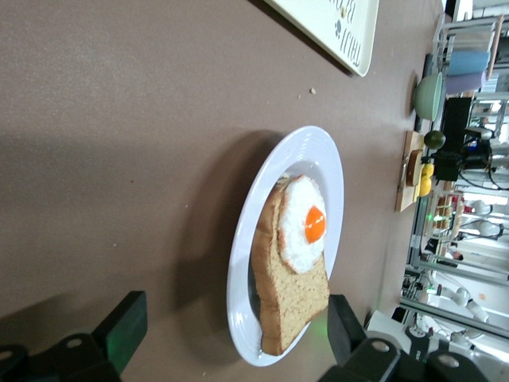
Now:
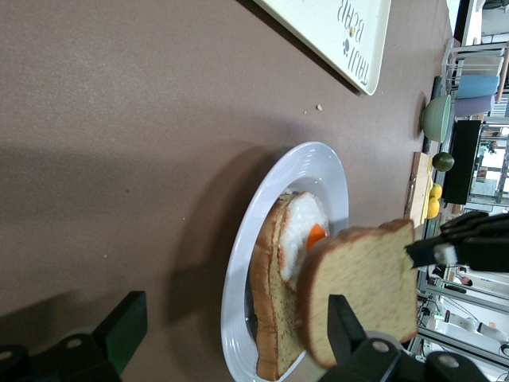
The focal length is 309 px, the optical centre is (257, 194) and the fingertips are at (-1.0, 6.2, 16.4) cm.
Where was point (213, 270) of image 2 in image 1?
[216, 256]
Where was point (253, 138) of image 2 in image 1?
[249, 124]
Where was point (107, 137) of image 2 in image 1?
[111, 130]
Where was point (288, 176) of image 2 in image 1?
[285, 161]
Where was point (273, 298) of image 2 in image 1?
[274, 278]
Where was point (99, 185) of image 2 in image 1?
[106, 177]
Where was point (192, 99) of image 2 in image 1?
[190, 89]
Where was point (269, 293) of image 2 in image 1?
[270, 274]
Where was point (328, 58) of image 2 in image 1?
[320, 41]
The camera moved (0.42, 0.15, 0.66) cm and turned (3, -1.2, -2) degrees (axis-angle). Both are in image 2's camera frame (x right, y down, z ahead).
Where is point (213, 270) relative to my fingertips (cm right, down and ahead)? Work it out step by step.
In image 1: (216, 256)
Lens distortion: small
Corrected for the turn = (216, 256) rotated by (-3, 1.2, 2) degrees = (220, 271)
Parallax in x = 220 − 213 = 7 px, too small to triangulate
Depth by eye ≈ 23.4 cm
Right of the camera = (x − centre x) × depth / focal length = (213 − 257) × 23.4 / 309 = -3.3 cm
Down from the camera = (y − centre y) × depth / focal length = (270 − 194) × 23.4 / 309 = 5.8 cm
From the fingertips = (right, down, depth) − fingertips = (-3.3, 5.8, 23.4) − (-1.0, 6.2, 16.4) = (-2.3, -0.4, 7.0) cm
Would the fingertips close on that exact spot? no
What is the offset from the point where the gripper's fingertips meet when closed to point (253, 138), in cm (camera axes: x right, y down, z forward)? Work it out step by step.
In image 1: (249, 124)
Lens distortion: small
Corrected for the turn = (249, 124) rotated by (-3, 1.2, 2) degrees = (258, 141)
Parallax in x = 258 − 253 = 5 px, too small to triangulate
Depth by eye ≈ 25.0 cm
Right of the camera = (x − centre x) × depth / focal length = (253 − 257) × 25.0 / 309 = -0.3 cm
Down from the camera = (y − centre y) × depth / focal length = (138 − 194) × 25.0 / 309 = -4.5 cm
From the fingertips = (right, down, depth) − fingertips = (-0.3, -4.5, 25.0) − (-1.0, 6.2, 16.4) = (0.7, -10.7, 8.6) cm
Would the fingertips close on that exact spot? no
